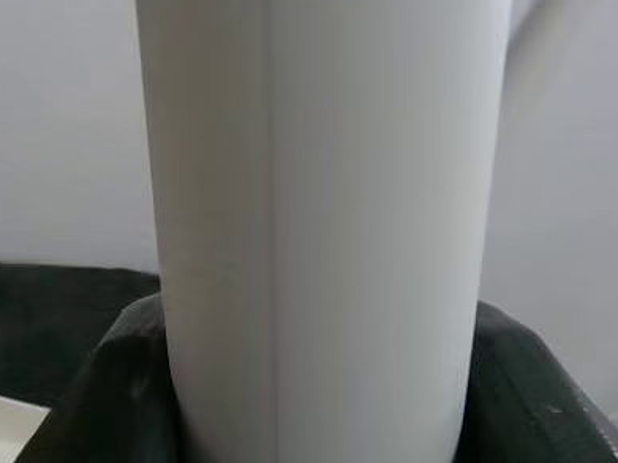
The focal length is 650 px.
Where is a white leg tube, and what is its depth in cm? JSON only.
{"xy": [324, 41], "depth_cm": 5.2}
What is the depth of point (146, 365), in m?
0.068
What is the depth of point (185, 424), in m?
0.067
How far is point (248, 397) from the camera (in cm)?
6.0
